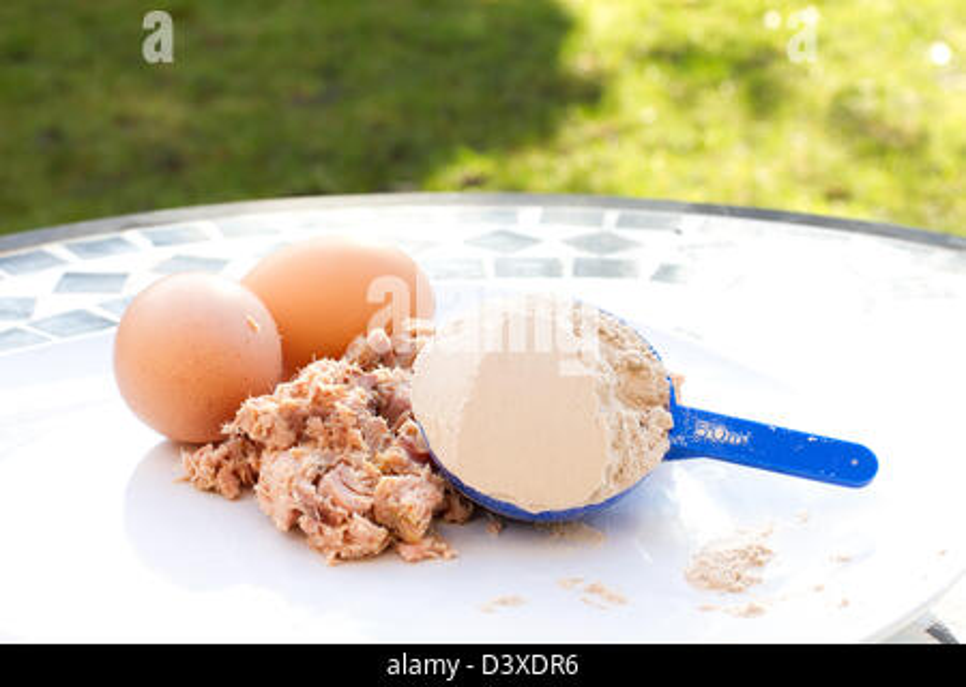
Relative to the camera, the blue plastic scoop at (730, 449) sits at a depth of 478mm.
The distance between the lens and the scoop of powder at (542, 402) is 461mm.
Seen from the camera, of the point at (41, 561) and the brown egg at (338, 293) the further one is the brown egg at (338, 293).
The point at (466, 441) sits 461mm from the camera.
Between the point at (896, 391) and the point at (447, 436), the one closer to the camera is the point at (447, 436).
